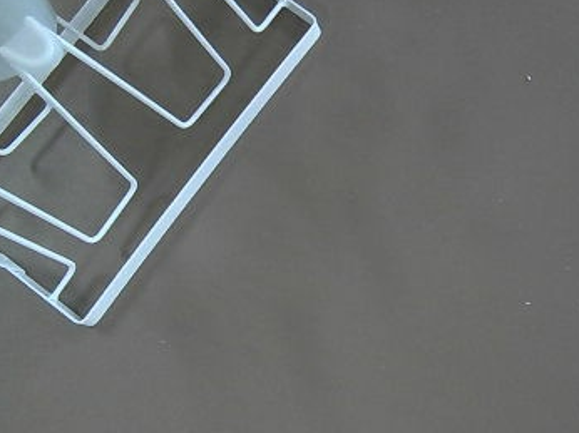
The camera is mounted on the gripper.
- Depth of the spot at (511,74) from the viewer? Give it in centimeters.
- 45.3 cm
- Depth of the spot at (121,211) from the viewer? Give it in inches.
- 19.2 in
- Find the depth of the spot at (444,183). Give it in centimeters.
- 44.6 cm
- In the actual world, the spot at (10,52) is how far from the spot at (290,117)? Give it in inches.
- 7.0 in
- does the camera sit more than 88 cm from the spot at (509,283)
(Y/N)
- N
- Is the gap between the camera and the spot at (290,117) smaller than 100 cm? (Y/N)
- Y
